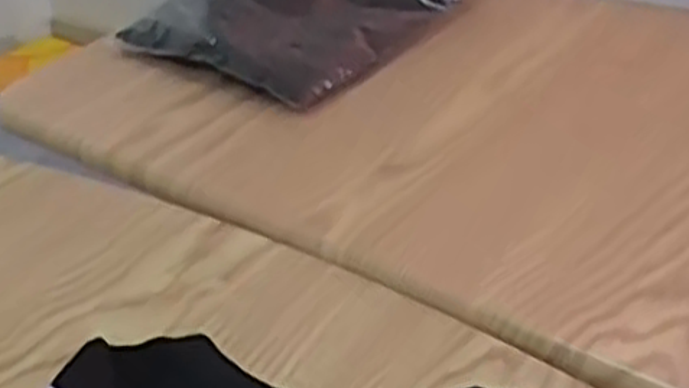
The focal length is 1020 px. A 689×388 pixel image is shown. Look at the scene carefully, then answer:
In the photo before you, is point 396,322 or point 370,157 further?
point 370,157

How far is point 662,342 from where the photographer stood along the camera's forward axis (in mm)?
535

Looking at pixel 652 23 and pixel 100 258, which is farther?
pixel 652 23

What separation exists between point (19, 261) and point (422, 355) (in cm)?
25.0

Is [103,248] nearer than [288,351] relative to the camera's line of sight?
No

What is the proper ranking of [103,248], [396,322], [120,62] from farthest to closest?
[120,62], [103,248], [396,322]

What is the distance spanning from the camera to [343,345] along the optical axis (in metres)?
0.548

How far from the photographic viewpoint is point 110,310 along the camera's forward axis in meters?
0.559

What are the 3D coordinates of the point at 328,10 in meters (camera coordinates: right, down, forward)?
(-0.013, -0.147, 0.814)

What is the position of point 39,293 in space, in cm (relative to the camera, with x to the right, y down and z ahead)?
(-17.6, 5.8, 58.3)

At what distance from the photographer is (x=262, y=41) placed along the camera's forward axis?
30.60 inches

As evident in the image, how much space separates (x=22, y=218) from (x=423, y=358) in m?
0.277

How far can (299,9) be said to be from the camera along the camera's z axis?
0.809 meters

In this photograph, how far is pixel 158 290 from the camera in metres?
0.571

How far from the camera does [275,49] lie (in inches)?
30.07

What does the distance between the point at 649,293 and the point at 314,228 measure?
0.632ft

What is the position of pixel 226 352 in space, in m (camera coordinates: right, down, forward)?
(-0.061, 0.082, 0.530)

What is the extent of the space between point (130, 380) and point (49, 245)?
16.3cm

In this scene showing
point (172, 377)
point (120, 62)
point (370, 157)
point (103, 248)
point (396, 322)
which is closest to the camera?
point (172, 377)

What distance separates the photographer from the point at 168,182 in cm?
66.8

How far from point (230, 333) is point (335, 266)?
0.085m

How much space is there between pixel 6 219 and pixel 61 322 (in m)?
0.120

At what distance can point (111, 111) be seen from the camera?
740 mm
